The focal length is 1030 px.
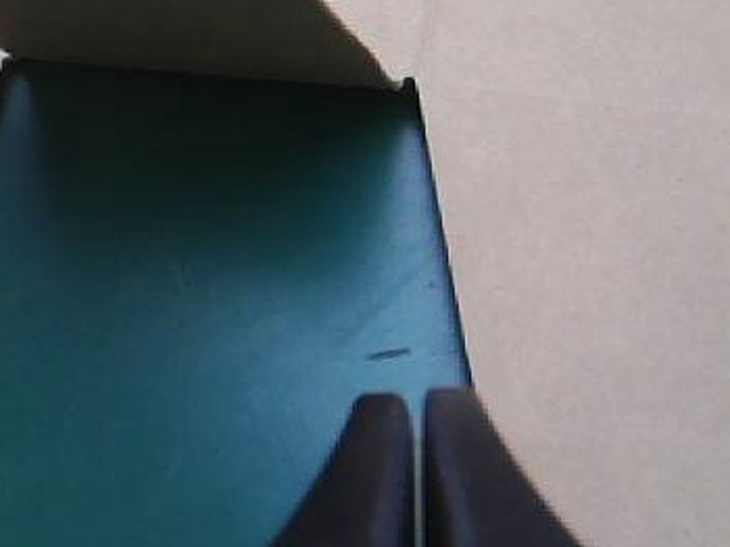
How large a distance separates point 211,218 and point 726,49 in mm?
132

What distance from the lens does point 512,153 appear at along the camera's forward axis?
0.242 meters

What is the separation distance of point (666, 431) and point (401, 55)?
0.108 m

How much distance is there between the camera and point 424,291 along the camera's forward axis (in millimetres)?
233

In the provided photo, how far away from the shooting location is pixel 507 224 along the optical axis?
237 millimetres

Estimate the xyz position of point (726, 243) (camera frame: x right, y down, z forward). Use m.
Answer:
(0.082, -0.007, 0.232)

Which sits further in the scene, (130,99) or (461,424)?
(130,99)

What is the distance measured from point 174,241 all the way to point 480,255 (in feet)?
0.232

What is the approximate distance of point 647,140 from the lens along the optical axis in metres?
0.241

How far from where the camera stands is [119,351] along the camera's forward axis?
0.233 m

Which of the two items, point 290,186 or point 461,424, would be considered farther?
point 290,186

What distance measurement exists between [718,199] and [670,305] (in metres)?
0.029

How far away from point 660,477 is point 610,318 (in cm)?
3.5

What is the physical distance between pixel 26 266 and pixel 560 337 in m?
0.122

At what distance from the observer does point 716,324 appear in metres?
0.227

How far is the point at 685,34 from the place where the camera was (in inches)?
9.83

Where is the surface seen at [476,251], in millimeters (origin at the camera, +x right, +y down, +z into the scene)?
(26, -5, 235)

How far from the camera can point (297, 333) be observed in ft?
0.759

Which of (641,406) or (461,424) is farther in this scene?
(641,406)

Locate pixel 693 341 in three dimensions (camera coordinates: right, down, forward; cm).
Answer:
(7.2, 1.5, 22.6)

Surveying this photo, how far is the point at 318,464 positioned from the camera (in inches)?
8.75
